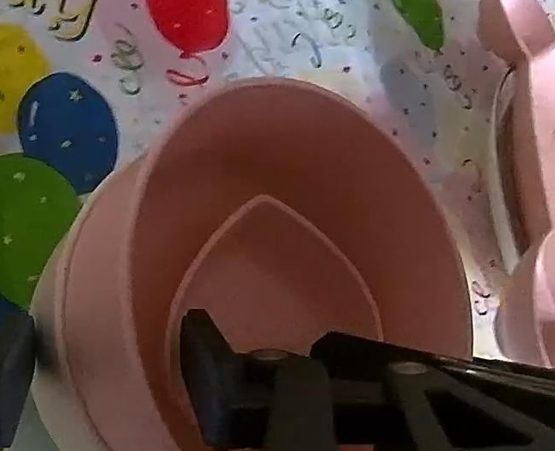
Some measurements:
Determine whether the spot at pixel x=397, y=302 is located at a distance greater than 10 cm from the camera.
Answer:
Yes
Determine whether the spot at pixel x=75, y=67 is located at a distance greater than 55 cm from the camera.
Answer:
No
Determine whether the spot at pixel x=348, y=21 is located at a distance greater than 60 cm from the camera.
Answer:
No
Determine whether the spot at pixel x=360, y=10 is located at a distance greater than 10 cm from the camera.
Answer:
Yes
